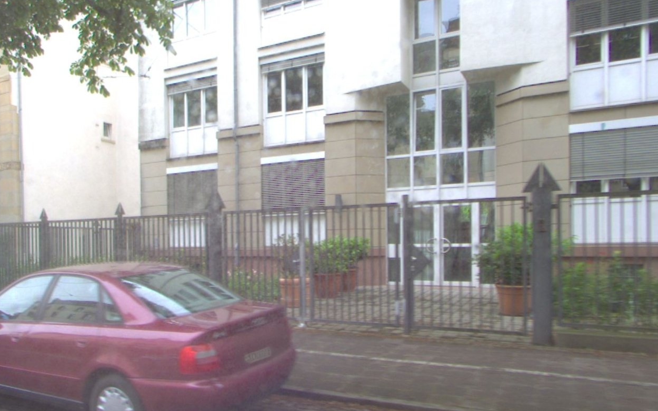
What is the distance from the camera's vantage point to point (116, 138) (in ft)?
86.5

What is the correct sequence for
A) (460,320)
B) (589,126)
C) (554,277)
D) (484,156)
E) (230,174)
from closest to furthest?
(554,277) < (460,320) < (589,126) < (230,174) < (484,156)

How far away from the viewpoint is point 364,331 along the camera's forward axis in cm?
823

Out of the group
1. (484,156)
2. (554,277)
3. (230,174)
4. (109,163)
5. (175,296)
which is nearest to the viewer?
(175,296)

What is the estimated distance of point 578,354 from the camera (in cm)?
667

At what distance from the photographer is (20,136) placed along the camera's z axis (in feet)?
69.7

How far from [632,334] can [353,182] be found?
8270mm

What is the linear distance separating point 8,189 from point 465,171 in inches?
725

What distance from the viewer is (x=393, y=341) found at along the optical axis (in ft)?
24.6

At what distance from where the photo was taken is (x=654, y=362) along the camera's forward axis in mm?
6305

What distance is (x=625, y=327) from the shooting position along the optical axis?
823 cm

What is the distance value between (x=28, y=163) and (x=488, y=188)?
62.0ft

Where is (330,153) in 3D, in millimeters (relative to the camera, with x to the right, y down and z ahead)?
(23, -1410, 15024)

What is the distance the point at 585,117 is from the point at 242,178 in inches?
363

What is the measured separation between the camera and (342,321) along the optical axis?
8.36m

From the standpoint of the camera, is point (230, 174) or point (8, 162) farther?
point (8, 162)

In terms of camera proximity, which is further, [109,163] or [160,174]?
[109,163]

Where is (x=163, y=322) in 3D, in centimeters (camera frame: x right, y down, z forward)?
(-128, 87, 385)

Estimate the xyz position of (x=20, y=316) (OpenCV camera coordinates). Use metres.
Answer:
(-2.95, 1.01, 4.60)

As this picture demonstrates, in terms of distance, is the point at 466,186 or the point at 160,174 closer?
the point at 466,186

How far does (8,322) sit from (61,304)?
0.68 meters

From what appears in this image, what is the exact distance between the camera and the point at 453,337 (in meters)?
7.78

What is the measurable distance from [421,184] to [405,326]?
307 inches
